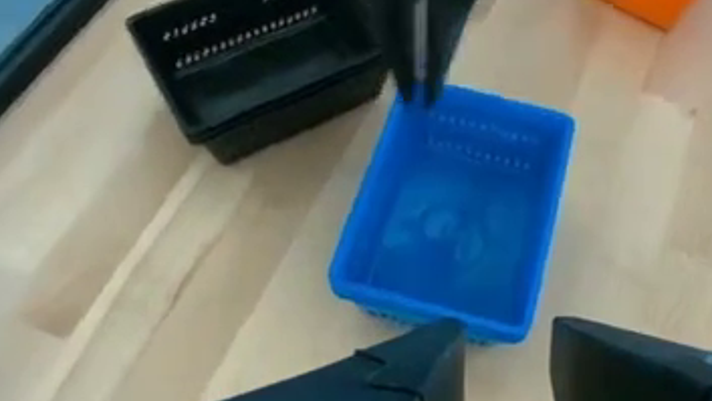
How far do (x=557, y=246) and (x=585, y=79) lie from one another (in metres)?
0.163

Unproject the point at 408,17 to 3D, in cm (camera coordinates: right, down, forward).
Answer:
(2.4, -8.0, 29.2)

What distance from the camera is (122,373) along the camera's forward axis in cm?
42.7

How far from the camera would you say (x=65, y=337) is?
44.1 cm

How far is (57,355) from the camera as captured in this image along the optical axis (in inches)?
17.11

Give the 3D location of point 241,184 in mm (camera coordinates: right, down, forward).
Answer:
(-82, -11, 495)

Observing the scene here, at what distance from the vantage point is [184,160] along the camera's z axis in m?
0.507

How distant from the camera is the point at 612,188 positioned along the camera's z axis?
0.482 meters

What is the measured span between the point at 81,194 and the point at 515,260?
12.29 inches

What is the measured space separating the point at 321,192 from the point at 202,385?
15.8 centimetres

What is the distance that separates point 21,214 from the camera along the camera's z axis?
1.600 feet

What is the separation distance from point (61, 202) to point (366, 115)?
228mm

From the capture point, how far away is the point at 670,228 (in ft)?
1.521

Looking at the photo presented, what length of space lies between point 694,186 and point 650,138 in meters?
0.053

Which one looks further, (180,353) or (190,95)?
(190,95)

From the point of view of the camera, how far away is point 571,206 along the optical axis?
475 mm

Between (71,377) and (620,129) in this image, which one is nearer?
(71,377)

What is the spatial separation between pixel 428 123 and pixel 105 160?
0.785 ft

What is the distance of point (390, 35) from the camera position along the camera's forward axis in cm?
30.2

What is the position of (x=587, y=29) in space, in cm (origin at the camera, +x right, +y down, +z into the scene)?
(20.6, -15.2, 56.5)

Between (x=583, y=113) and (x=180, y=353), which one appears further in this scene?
(x=583, y=113)
